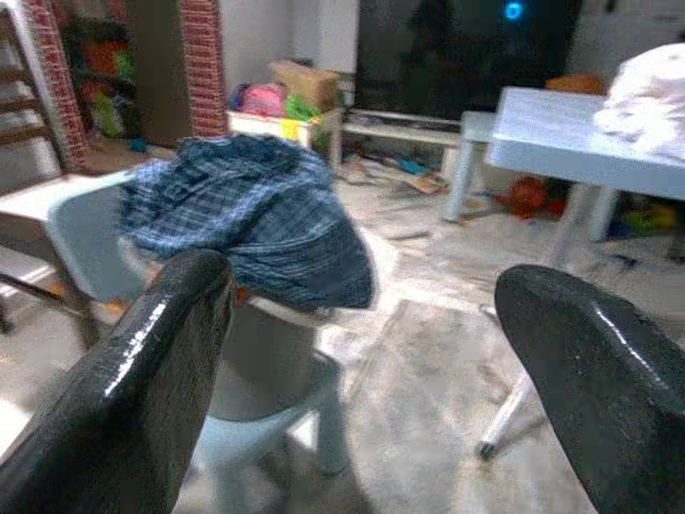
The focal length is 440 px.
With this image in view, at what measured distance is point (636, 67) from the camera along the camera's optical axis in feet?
2.13

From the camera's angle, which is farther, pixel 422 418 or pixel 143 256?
pixel 422 418

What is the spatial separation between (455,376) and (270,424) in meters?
0.66

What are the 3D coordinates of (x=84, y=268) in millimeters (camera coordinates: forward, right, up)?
(668, -400, -16)

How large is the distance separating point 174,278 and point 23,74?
1514 millimetres

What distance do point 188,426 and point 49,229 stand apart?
2.273 ft

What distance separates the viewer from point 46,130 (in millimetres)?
1264

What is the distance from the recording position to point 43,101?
1.25 metres

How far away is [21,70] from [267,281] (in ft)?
3.94

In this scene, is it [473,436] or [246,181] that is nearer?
[246,181]

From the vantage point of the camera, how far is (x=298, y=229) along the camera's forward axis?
50.8 centimetres

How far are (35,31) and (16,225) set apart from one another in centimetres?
67.1

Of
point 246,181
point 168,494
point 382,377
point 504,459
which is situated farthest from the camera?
point 382,377

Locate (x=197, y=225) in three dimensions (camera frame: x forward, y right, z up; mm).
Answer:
(504, -171, 37)

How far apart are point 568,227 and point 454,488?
0.63m

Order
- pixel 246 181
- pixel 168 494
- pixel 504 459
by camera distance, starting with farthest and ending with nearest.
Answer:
pixel 504 459
pixel 246 181
pixel 168 494

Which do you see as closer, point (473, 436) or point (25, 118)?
point (473, 436)

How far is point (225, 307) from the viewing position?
3.70 inches

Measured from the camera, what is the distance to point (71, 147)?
141.7cm

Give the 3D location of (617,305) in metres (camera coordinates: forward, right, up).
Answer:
(0.070, 0.043, -0.008)

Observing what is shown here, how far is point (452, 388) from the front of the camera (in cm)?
117.5

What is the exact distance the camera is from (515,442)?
40.64 inches

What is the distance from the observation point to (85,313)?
104.0cm
